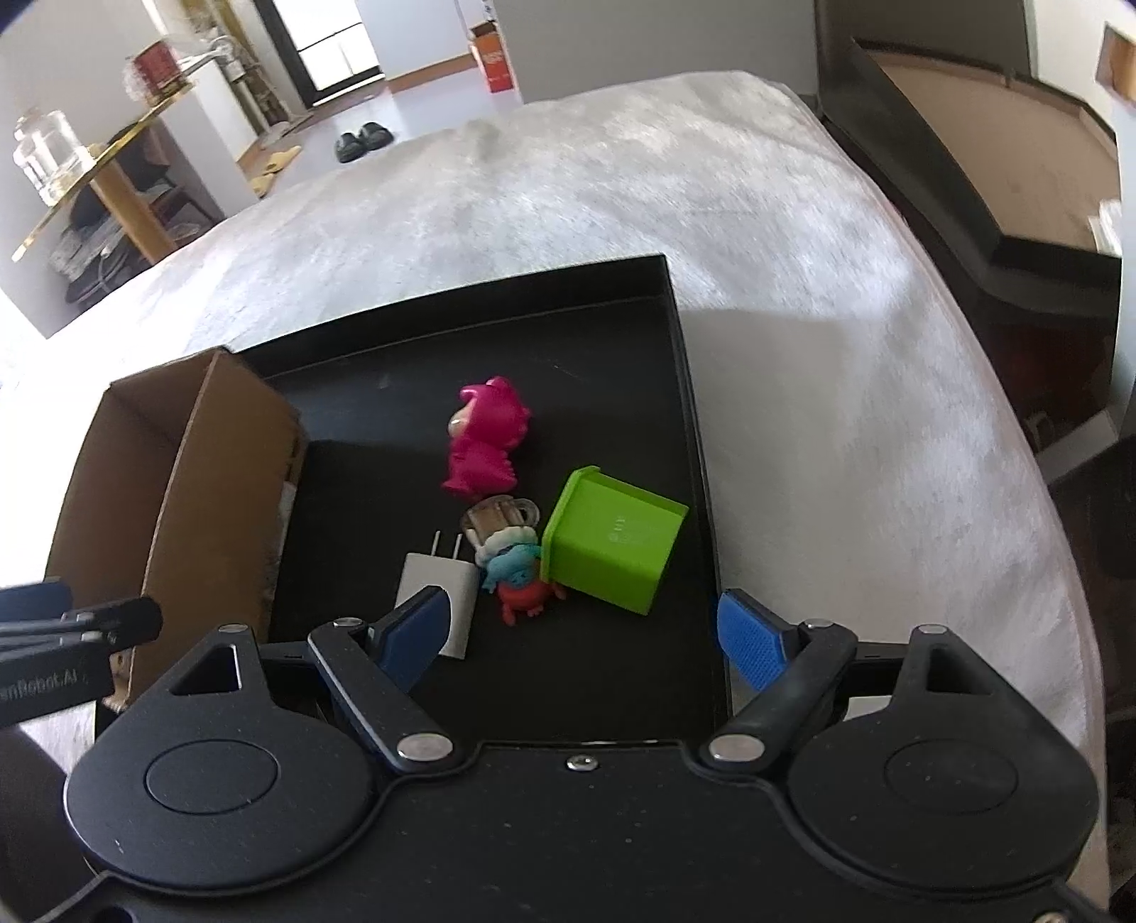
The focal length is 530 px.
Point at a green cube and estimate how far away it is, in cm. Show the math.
Pixel: (611, 544)
Endpoints: (549, 516), (667, 562)
Size in the image = sqrt((667 - 549)^2 + (562 - 516)^2) = 127 px
True size: about 4.9 cm
Depth = focal length * true size / size in the image = 530 * 4.9 / 127 = 20.4 cm
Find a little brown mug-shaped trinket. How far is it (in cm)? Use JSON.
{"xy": [494, 515], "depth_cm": 24.4}
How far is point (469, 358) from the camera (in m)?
0.32
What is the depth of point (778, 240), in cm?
32.8
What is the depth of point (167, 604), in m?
0.18
